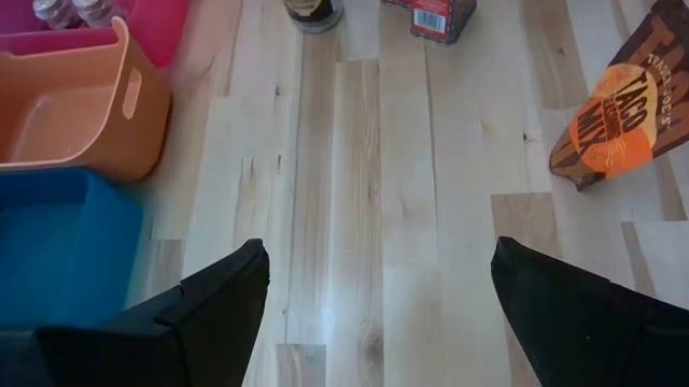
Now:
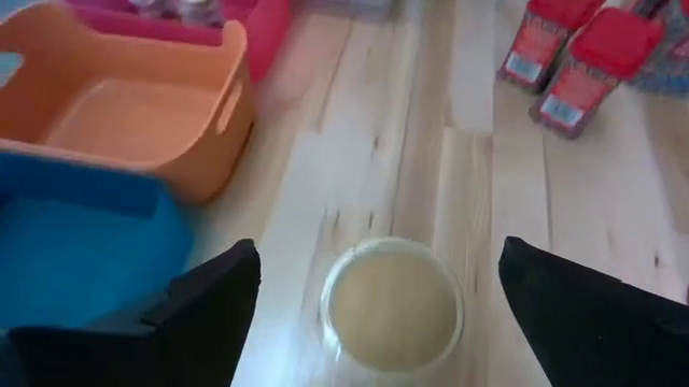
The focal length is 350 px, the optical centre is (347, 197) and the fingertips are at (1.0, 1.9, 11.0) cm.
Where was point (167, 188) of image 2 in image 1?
[95, 174]
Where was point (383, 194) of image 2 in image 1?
[287, 137]
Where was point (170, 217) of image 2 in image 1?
[109, 199]
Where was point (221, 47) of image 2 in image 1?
[118, 43]
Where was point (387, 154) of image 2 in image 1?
[287, 100]
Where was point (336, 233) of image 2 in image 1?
[253, 180]
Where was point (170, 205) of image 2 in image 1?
[105, 188]
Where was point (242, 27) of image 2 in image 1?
[123, 21]
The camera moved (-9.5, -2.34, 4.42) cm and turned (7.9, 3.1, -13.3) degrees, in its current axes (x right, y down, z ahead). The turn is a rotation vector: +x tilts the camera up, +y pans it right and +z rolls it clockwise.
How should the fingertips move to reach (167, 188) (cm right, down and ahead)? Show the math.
In image 1: (95, 174)
Lens distortion: small
Without the rotation = (95, 174) rotated by (-7.9, -3.1, 13.3) degrees = (75, 161)
Shift in x = 75 - 167 = -92 px
Pixels from centre = 75 - 347 = -272 px
Depth = (focal length * move right - pixels from centre * move ahead) / shift = (350 * (-9.5) - (-272) * 4.42) / (-92) = (-3325 - (-1202.24)) / (-92) = -2122.76 / (-92) = 23.1 cm
Right of the camera = (x - centre x) * depth / focal length = (167 - 347) * 23.1 / 350 = -11.9 cm
Down from the camera = (y - centre y) * depth / focal length = (188 - 197) * 23.1 / 350 = -0.6 cm
From the fingertips = (right, down, depth) - fingertips = (-11.9, -0.6, 23.1) - (1.0, 1.9, 11.0) = (-12.9, -2.5, 12.1) cm
Would the fingertips close on that exact spot? no
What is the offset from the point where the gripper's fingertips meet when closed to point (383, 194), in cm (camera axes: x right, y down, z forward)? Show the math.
In image 1: (287, 137)
Lens distortion: small
Without the rotation = (287, 137) rotated by (-7.9, -3.1, 13.3) degrees = (278, 171)
Shift in x = 278 - 383 = -105 px
Pixels from centre = 278 - 347 = -69 px
Depth = (focal length * move right - pixels from centre * move ahead) / shift = (350 * (-9.5) - (-69) * 4.42) / (-105) = (-3325 - (-304.98)) / (-105) = -3020.02 / (-105) = 28.8 cm
Right of the camera = (x - centre x) * depth / focal length = (383 - 347) * 28.8 / 350 = 3.0 cm
Down from the camera = (y - centre y) * depth / focal length = (194 - 197) * 28.8 / 350 = -0.2 cm
From the fingertips = (right, down, depth) - fingertips = (3.0, -0.2, 28.8) - (1.0, 1.9, 11.0) = (2.0, -2.1, 17.8) cm
Would the fingertips close on that exact spot? no
